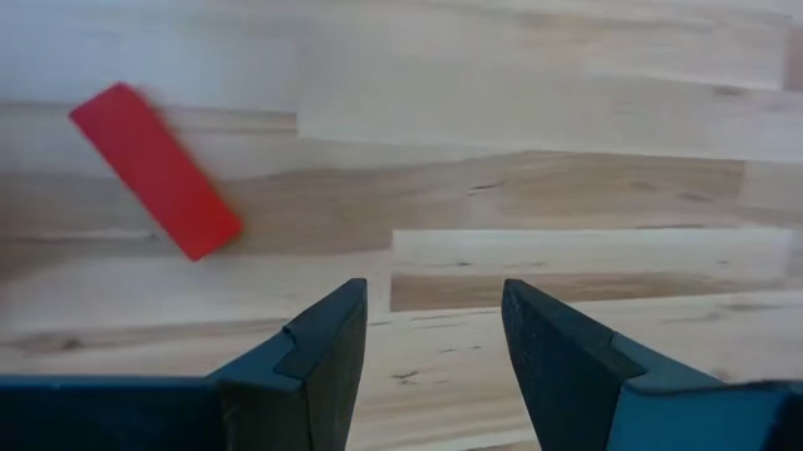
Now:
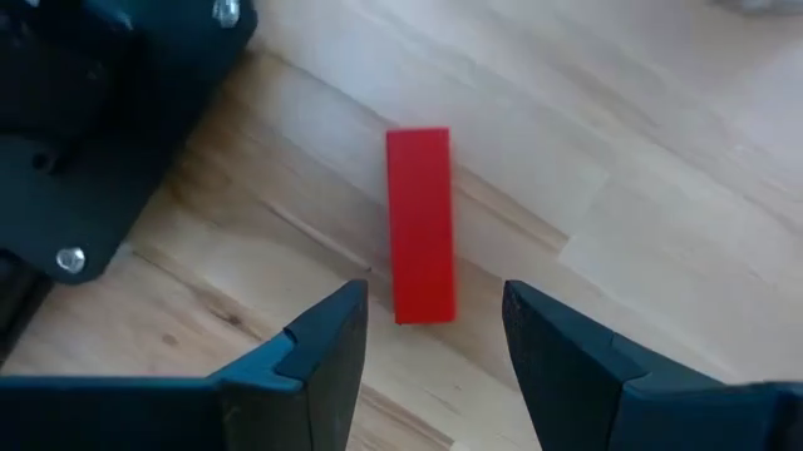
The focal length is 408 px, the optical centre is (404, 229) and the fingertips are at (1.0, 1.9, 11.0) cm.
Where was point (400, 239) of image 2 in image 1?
[147, 197]
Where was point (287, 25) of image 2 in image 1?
out of view
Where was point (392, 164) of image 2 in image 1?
[95, 139]
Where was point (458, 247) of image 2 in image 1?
[210, 174]
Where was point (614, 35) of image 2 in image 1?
out of view
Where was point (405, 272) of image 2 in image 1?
[173, 219]
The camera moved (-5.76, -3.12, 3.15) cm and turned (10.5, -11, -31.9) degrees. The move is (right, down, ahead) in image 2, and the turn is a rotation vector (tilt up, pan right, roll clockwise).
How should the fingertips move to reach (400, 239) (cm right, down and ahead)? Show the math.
In image 1: (147, 197)
Lens distortion: small
With the camera's turn undone = (147, 197) rotated by (-10.5, 11, 31.9) degrees = (276, 171)
Disparity in x = 276 - 400 = -124 px
Pixels from centre = 276 - 404 = -128 px
Depth = (focal length * move right - pixels from centre * move ahead) / disparity = (408 * (-5.76) - (-128) * 3.15) / (-124) = (-2350.08 - (-403.2)) / (-124) = -1946.88 / (-124) = 15.7 cm
Right of the camera = (x - centre x) * depth / focal length = (400 - 404) * 15.7 / 408 = -0.2 cm
Down from the camera = (y - centre y) * depth / focal length = (239 - 229) * 15.7 / 408 = 0.4 cm
Offset = (right, down, depth) - fingertips = (-0.2, 0.4, 15.7) - (1.0, 1.9, 11.0) = (-1.2, -1.5, 4.7) cm
Between the fingers? no
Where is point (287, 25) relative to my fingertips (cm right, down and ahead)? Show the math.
In image 1: out of view, so can't triangulate
Depth by eye ~ 17.0 cm
Right of the camera = (x - centre x) * depth / focal length = (287 - 404) * 17.0 / 408 = -4.9 cm
Down from the camera = (y - centre y) * depth / focal length = (25 - 229) * 17.0 / 408 = -8.5 cm
Offset = (right, down, depth) - fingertips = (-4.9, -8.5, 17.0) - (1.0, 1.9, 11.0) = (-5.9, -10.4, 6.0) cm
Between the fingers? no
